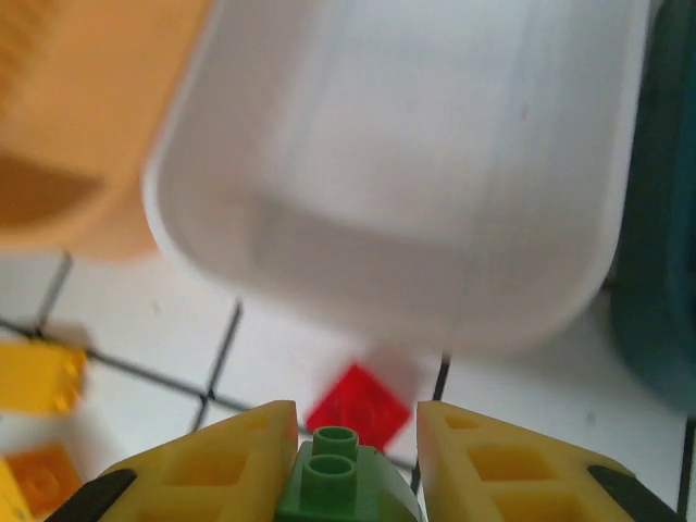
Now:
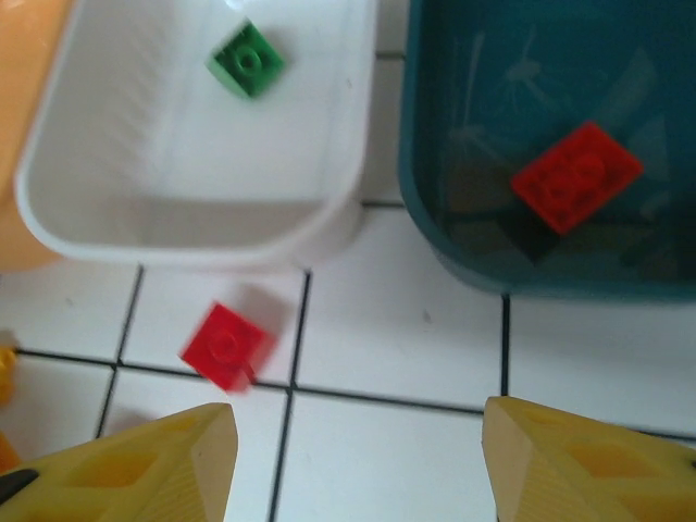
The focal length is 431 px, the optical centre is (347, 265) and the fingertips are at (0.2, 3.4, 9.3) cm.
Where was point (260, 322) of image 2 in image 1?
[398, 397]
